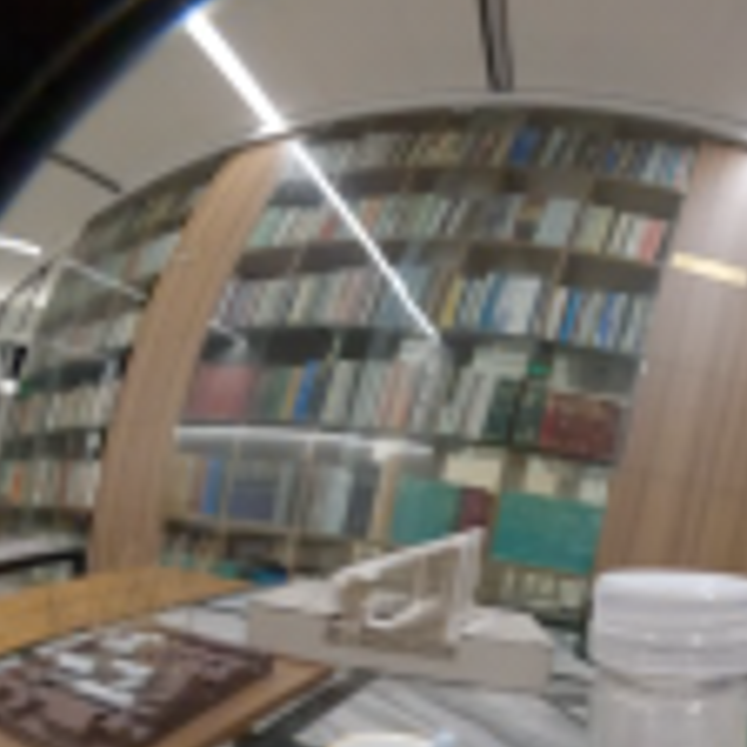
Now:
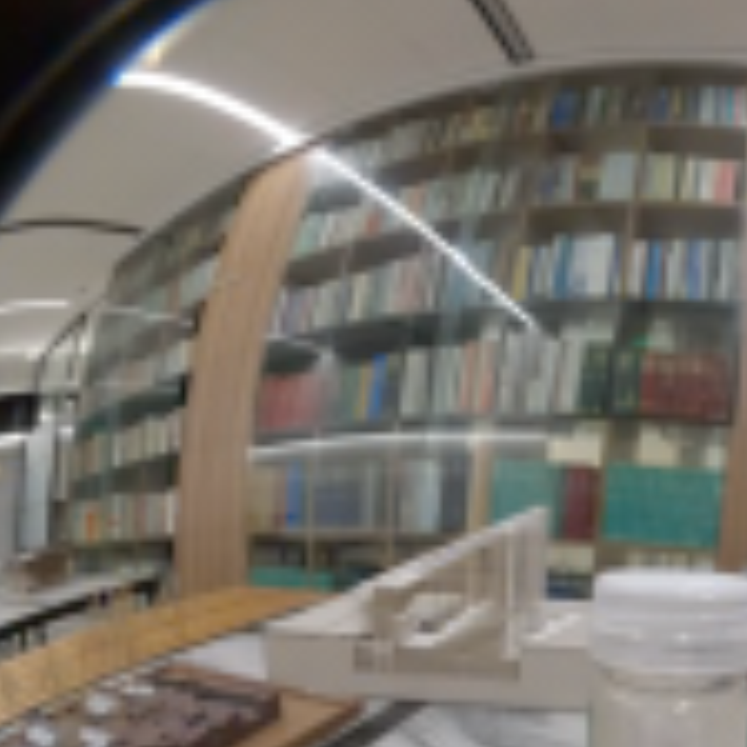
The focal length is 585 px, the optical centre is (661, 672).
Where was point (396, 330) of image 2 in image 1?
[327, 339]
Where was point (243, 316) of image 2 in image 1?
[191, 298]
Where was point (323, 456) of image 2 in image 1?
[244, 449]
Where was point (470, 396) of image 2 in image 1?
[388, 411]
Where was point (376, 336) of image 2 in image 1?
[308, 342]
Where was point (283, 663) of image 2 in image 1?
[264, 631]
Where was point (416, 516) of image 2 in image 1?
[323, 519]
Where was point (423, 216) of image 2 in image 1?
[373, 232]
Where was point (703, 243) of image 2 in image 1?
[619, 296]
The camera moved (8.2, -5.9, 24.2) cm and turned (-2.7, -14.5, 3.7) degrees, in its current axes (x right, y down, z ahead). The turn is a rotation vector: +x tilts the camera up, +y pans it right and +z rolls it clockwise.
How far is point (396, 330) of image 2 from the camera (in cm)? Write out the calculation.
In image 1: (327, 339)
Lens distortion: too large to triangulate
Depth by eye ~ 199.0 cm
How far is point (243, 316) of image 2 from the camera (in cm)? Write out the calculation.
In image 1: (191, 298)
Lens distortion: too large to triangulate
Depth by eye ~ 198.5 cm
